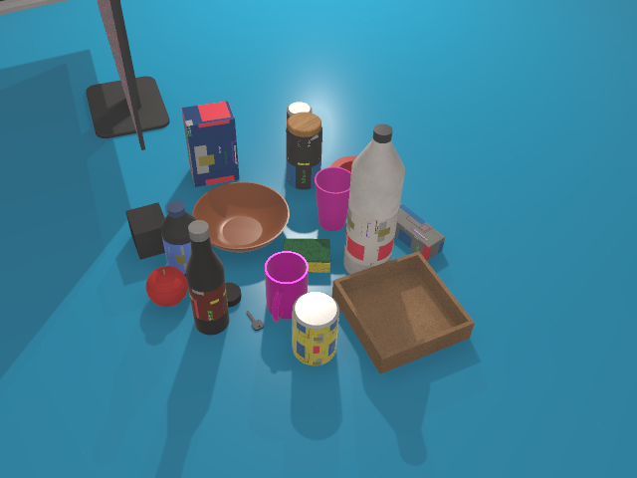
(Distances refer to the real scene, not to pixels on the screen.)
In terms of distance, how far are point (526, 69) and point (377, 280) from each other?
2.889 ft

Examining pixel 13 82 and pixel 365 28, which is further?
pixel 365 28

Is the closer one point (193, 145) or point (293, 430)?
point (293, 430)

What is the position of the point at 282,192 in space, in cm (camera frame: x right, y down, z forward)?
(-7.6, -9.7, 137.0)

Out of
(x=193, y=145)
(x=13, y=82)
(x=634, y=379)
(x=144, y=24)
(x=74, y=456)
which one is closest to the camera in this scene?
(x=74, y=456)

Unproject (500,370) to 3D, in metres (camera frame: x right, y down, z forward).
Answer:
(0.301, 0.219, 1.080)

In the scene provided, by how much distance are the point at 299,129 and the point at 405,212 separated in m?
0.264

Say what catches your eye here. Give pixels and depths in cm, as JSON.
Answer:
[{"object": "can", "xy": [315, 328], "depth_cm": 99.8}, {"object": "monitor", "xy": [111, 95], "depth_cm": 158.3}]

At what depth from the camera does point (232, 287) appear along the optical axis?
3.832 ft

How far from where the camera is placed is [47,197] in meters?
1.338

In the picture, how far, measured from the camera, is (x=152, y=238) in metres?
1.203

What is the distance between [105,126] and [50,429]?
0.751 m

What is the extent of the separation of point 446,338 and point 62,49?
4.266 ft

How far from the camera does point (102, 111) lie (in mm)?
1536

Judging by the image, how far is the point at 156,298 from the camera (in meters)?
1.113

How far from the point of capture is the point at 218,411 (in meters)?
1.013

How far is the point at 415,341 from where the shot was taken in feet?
3.651

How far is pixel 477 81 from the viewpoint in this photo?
1693mm
